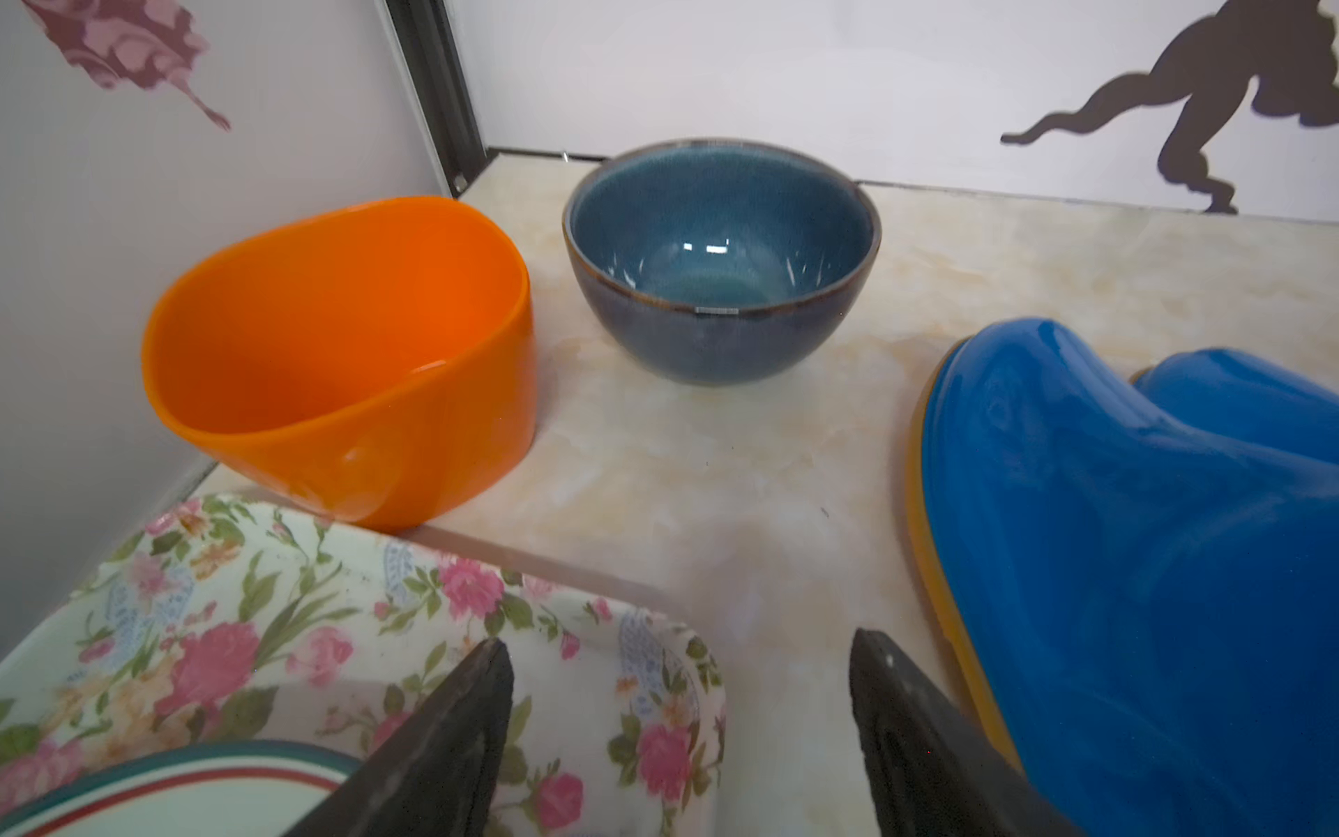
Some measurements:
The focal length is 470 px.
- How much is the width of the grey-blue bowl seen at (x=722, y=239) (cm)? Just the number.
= 13.0
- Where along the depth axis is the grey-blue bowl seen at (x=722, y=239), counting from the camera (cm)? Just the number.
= 26.9
